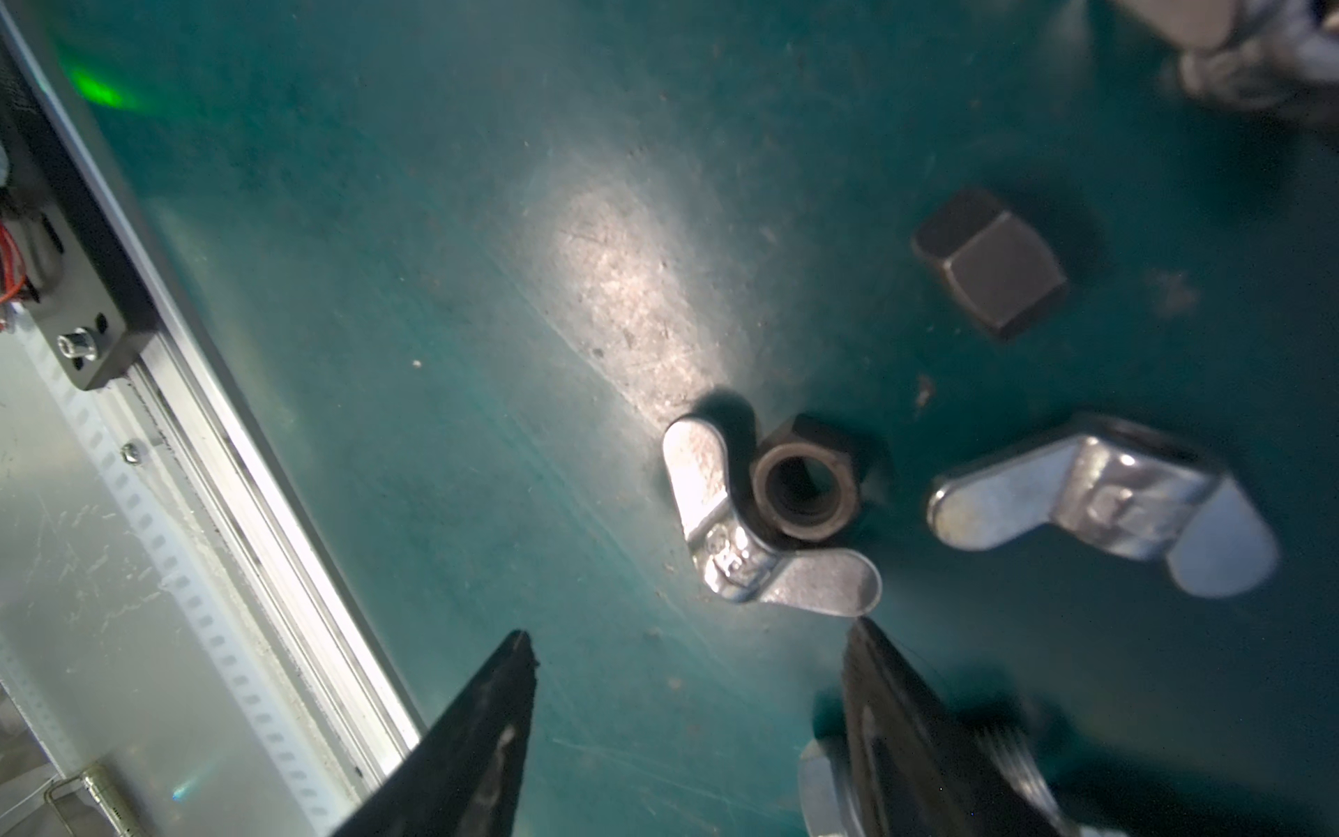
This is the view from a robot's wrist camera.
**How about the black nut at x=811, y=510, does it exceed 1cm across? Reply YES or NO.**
YES.

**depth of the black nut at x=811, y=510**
Approximately 10.4cm.

